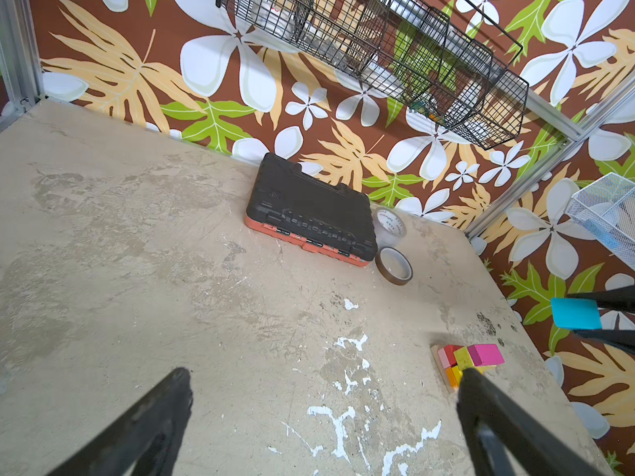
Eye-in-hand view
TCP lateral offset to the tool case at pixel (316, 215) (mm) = left 9
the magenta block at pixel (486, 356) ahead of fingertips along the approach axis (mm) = 239
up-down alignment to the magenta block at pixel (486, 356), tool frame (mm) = down 273
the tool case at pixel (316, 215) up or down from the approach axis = down
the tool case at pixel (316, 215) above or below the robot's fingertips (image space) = above
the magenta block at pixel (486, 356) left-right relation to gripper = right
